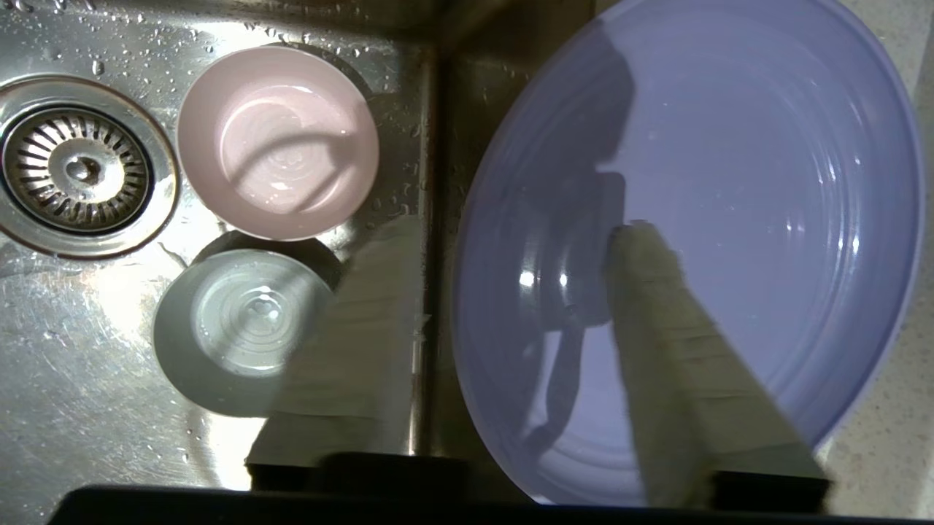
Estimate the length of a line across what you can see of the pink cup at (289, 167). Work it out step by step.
Real span: about 12.8 cm
Edges: (238, 51), (319, 233)
Apparent span = sqrt((319 - 238)^2 + (233 - 51)^2) = 199 px
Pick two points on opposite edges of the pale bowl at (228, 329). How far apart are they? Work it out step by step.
Real span: about 12.4 cm
Edges: (191, 400), (270, 252)
Apparent span = sqrt((270 - 191)^2 + (400 - 252)^2) = 168 px
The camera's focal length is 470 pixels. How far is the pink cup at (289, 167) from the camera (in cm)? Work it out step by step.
Depth = focal length * real span / apparent span = 470 * 12.8 / 199 = 30.2 cm
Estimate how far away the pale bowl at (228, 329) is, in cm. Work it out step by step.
Depth = focal length * real span / apparent span = 470 * 12.4 / 168 = 34.7 cm
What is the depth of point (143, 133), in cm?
32.4
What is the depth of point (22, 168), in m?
0.31
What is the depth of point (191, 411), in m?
0.36
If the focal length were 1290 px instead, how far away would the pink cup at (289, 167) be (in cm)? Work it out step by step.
Depth = focal length * real span / apparent span = 1290 * 12.8 / 199 = 83.0 cm
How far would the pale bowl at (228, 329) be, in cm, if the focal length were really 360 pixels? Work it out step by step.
Depth = focal length * real span / apparent span = 360 * 12.4 / 168 = 26.6 cm
